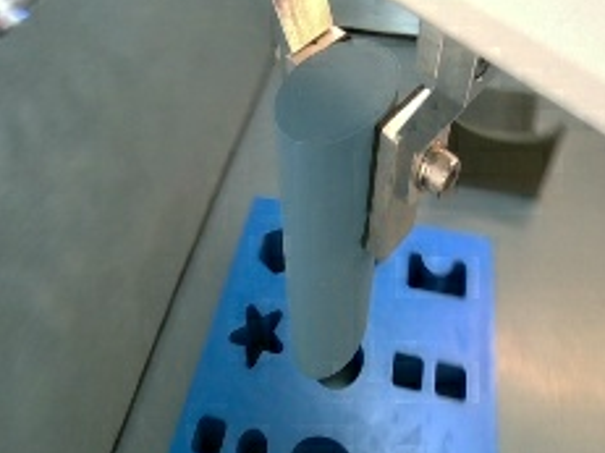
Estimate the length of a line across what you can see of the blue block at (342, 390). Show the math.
Actual size ~ 22.8 cm
Edges: (203, 355), (495, 430)
Size in the image = sqrt((495 - 203)**2 + (430 - 355)**2) = 301 px
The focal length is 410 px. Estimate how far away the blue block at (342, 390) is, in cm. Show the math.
Depth = focal length * actual size / size in the image = 410 * 22.8 / 301 = 31.1 cm
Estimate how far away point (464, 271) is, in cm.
36.9
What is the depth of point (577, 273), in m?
0.421
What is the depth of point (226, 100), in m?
0.526
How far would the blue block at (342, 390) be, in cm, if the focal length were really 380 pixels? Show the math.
Depth = focal length * actual size / size in the image = 380 * 22.8 / 301 = 28.8 cm
